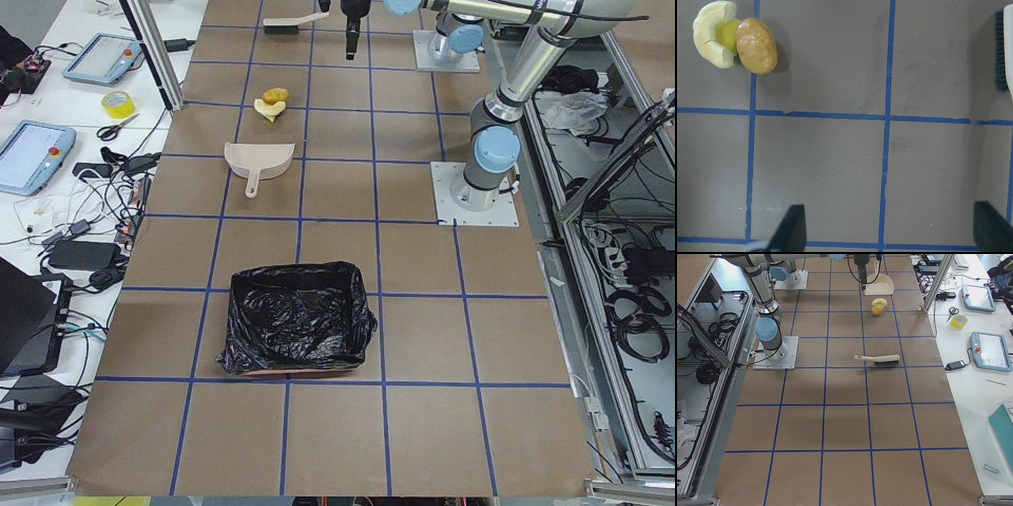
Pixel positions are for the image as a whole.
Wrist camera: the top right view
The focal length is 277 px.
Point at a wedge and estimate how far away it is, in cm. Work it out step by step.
Position in the image: (711, 40)
Endpoints: (712, 63), (715, 1)
Size in pixels = √((715 - 712)² + (63 - 1)²) = 62 px
Real size ≈ 9.8 cm
Distance from the camera = focal length · real size / size in pixels = 277 · 9.8 / 62 = 43.8 cm
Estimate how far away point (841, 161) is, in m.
0.506
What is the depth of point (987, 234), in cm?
12.9
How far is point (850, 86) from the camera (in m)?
0.502
